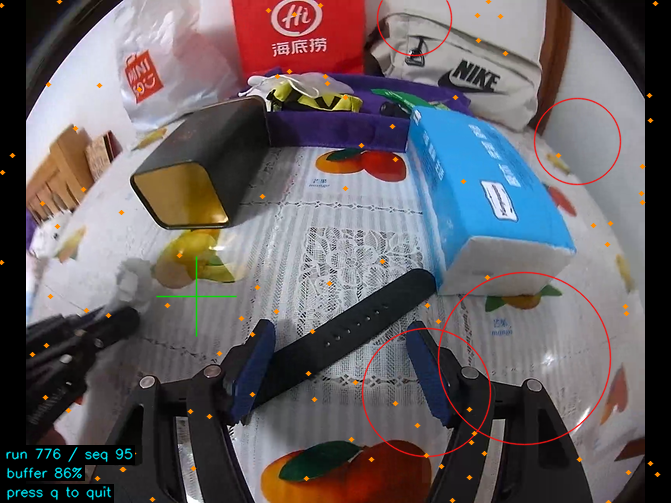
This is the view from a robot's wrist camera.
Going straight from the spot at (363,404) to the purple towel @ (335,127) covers 22 cm.
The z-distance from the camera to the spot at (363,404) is 10 cm.
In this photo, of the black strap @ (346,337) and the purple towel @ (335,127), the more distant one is the purple towel.
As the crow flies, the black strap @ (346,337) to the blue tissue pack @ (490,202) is 10 cm.
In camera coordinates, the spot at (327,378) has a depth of 11 cm.
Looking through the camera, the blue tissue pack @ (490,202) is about 10 cm away.
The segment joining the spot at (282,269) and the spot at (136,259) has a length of 14 cm.
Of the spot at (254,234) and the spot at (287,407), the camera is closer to the spot at (287,407).
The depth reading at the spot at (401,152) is 22 cm.
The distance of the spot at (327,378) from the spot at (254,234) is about 11 cm.
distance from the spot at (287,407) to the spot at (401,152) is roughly 23 cm
